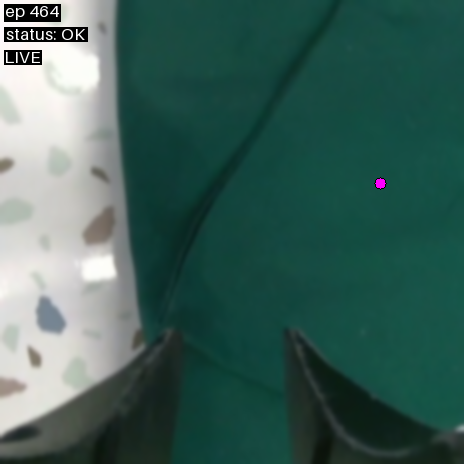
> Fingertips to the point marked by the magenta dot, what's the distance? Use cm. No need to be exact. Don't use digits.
Sixteen centimetres.
